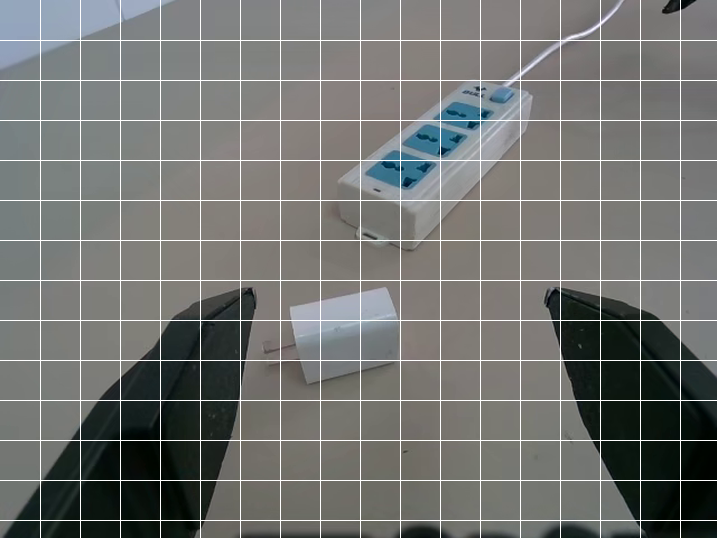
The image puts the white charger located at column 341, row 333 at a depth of 0.187 meters.
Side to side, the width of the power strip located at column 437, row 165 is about 0.062 meters.
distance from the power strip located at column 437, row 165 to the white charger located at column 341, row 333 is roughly 0.138 meters
